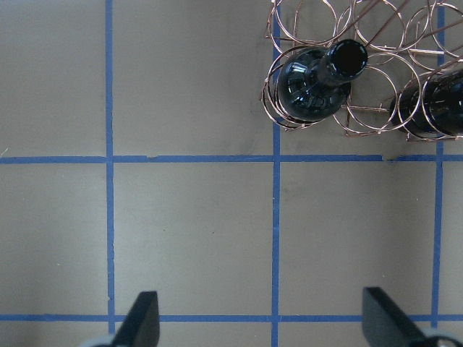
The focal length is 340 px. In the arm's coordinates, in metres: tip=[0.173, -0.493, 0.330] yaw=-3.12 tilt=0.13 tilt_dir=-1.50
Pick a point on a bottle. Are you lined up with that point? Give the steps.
Bottle: at (315, 77)
Spot straight below the gripper: (243, 216)
Gap right in the picture ~ 0.060 m
Gap up in the picture ~ 0.140 m
Picture right, in the arm's axes = (cos(yaw), sin(yaw)) = (cos(-3.12), sin(-3.12)) = (-1.000, -0.022)
Picture up, in the arm's axes = (-sin(yaw), cos(yaw)) = (0.022, -1.000)
Move = gap right * picture right + gap up * picture up = 0.060 * (-1.000, -0.022) + 0.140 * (0.022, -1.000) = (-0.057, -0.141) m
Target = tip + move = (0.173, -0.493) + (-0.057, -0.141) = (0.116, -0.634) m
Length of the move = sqrt((-0.057)**2 + (-0.141)**2) = 0.152 m
Lined up (within 0.02 m)? 0.152 >= 0.02, so no
